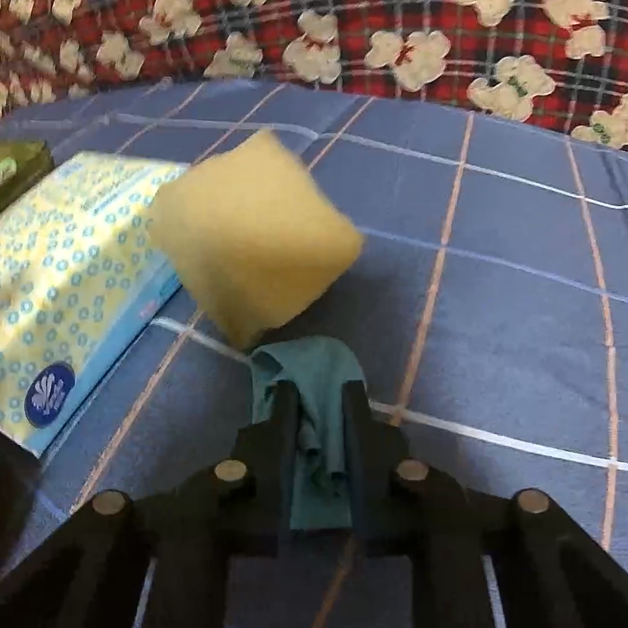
The teal cloth located at <318, 395> has a depth from the camera of 0.11 m.
From the lens, the blue checked cloth located at <603, 298> is about 0.16 m away.
A grasp on the yellow sponge located at <256, 239> requires a jaw opening of about 0.06 m.
